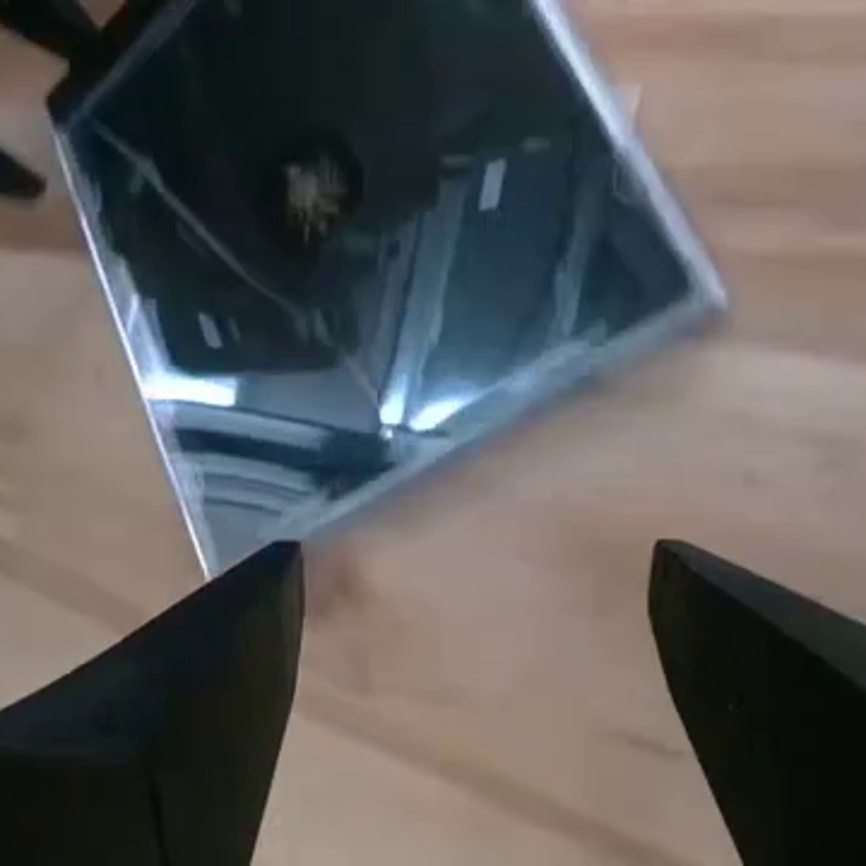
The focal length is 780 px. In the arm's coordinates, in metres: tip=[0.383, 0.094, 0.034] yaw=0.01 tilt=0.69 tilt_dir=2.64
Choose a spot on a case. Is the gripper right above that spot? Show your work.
Case: pixel (376, 289)
Going straight down, the gripper lands at: (598, 528)
Error right in the picture ≈ -0.049 m
Error up in the picture ≈ 0.046 m
Picture right, in the arm's axes = (cos(yaw), sin(yaw)) = (cos(0.01), sin(0.01)) = (1.000, 0.010)
Picture up, in the arm's axes = (-sin(yaw), cos(yaw)) = (-0.010, 1.000)
Move = error right × picture right + error up × picture up = -0.049 × (1.000, 0.010) + 0.046 × (-0.010, 1.000) = (-0.049, 0.046) m
Goal = tip + move = (0.383, 0.094) + (-0.049, 0.046) = (0.334, 0.140) m
Length of the move = √((-0.049)² + 0.046²) = 0.067 m
Lined up (within 0.02 m)? 0.067 ≥ 0.02, so no
